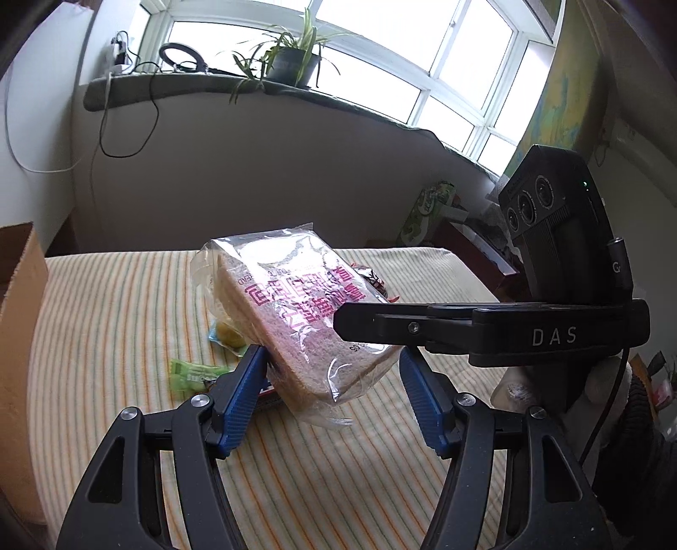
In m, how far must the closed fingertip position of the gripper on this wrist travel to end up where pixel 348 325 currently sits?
0.022

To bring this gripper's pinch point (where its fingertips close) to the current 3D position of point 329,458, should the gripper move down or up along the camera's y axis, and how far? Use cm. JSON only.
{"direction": "down", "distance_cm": 8.8}

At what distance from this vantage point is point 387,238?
38.89 inches

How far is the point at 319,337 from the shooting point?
0.117 m

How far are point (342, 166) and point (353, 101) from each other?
2.958 ft

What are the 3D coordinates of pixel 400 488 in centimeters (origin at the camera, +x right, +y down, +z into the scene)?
(4.9, 15.2, 14.1)

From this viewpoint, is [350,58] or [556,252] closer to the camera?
[556,252]

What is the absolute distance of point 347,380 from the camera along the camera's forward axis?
0.351 ft

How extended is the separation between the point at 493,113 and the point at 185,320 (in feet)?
7.863

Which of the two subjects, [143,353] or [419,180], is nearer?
[143,353]

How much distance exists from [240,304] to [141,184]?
1.922 feet

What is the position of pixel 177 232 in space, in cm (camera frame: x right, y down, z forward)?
(-41.0, -13.0, 59.1)

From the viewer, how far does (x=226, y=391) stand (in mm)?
78

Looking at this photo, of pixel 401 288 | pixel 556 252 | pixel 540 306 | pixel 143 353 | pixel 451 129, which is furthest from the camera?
pixel 451 129

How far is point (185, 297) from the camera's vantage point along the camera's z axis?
21.1 centimetres

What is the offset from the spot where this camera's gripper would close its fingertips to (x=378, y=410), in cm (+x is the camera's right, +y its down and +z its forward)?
(3.8, 7.2, 6.3)

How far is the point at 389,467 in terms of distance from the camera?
0.154m

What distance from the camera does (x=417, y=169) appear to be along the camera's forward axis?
79.4cm

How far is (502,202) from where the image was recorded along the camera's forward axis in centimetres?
15.7

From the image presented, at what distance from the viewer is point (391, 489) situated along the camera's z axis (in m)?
0.140

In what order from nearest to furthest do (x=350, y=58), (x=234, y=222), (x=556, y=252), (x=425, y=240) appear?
1. (x=556, y=252)
2. (x=234, y=222)
3. (x=425, y=240)
4. (x=350, y=58)

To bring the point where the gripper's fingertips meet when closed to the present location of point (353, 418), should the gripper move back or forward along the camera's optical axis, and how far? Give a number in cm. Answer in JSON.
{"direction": "forward", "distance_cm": 5.1}

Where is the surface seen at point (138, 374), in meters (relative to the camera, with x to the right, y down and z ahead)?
(-0.143, 0.068, 0.142)

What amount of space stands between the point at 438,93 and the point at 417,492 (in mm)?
1956

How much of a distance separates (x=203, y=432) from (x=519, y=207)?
0.194 metres

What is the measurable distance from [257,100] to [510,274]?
2.889ft

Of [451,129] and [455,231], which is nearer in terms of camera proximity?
[455,231]
